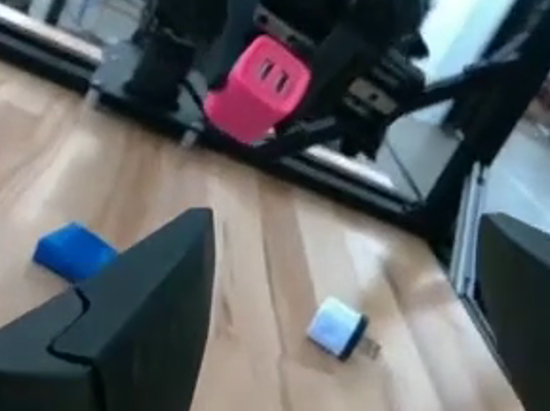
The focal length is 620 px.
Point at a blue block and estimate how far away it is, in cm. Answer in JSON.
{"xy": [75, 254], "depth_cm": 37.0}
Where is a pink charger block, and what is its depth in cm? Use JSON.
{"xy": [259, 96], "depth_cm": 27.8}
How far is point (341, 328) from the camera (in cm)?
42.8
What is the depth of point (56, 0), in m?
2.16
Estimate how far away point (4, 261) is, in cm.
35.9
